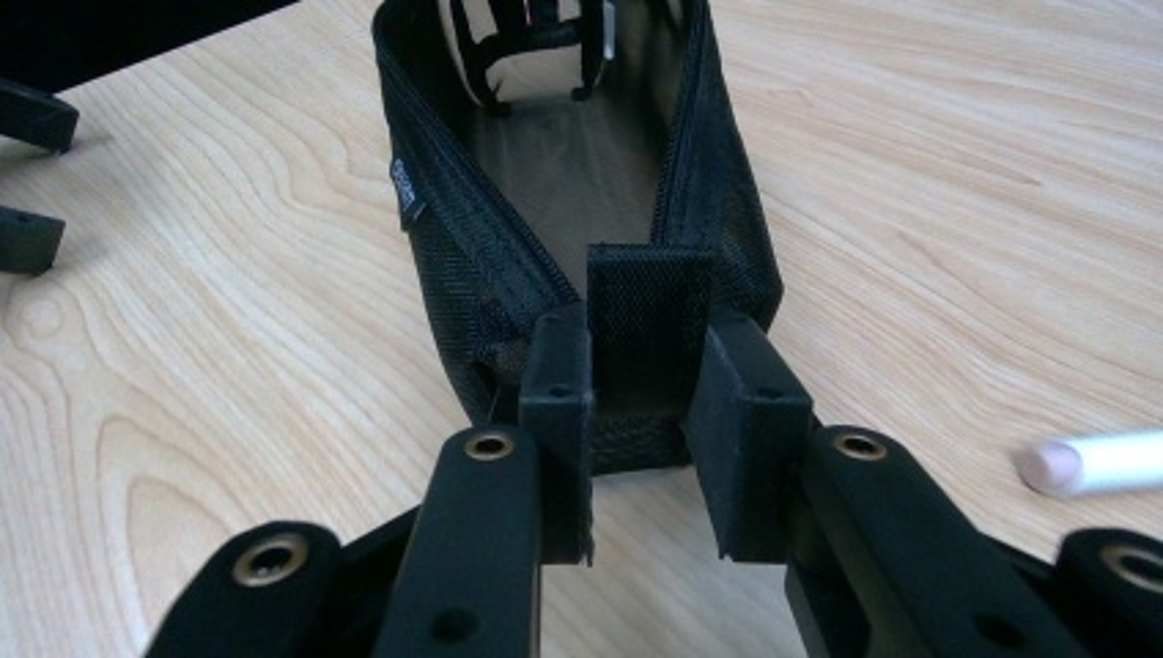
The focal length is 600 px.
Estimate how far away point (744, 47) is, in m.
0.303
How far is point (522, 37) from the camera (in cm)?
25.0
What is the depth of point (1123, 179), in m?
0.217
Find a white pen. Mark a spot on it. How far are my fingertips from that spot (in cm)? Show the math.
Where the fingertips would meet: pixel (627, 363), depth ≈ 11.2 cm
White pen: pixel (1104, 461), depth ≈ 13.7 cm
Forward = object depth - fingertip depth = 13.7 - 11.2 = 2.5 cm
Right of the fingertips ≈ 11.2 cm
Down from the fingertips ≈ 2.4 cm
Distance = √(forward² + right² + down²) = √(2.5² + 11.2² + 2.4²) = 11.7 cm
